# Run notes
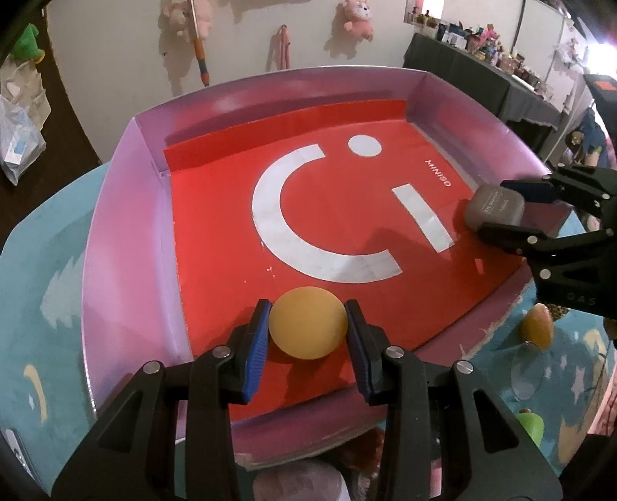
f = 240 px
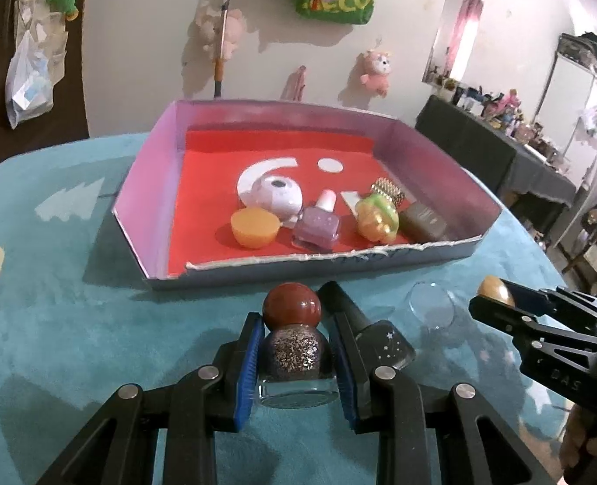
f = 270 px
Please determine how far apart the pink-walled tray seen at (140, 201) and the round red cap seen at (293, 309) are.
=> 12.4 cm
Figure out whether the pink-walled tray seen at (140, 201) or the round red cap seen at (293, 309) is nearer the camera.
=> The round red cap
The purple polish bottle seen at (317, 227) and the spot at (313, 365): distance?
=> 12.8 cm
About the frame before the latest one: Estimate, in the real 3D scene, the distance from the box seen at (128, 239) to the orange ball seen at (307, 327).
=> 10.7 cm
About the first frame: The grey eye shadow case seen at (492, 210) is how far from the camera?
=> 13.5 cm
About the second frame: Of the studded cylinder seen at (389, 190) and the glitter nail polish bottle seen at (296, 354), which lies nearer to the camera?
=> The glitter nail polish bottle
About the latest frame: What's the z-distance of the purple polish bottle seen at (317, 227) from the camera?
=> 20.6 cm
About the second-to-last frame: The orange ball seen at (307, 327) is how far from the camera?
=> 10.4 cm
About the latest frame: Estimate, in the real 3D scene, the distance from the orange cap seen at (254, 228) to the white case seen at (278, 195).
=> 4.3 cm
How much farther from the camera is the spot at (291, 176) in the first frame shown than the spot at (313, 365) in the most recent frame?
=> 9.2 cm
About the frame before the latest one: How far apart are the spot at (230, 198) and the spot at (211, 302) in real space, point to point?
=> 8.1 cm
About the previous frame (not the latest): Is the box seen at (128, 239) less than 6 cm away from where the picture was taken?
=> No
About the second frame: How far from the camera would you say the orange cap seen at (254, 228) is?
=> 19.5 cm
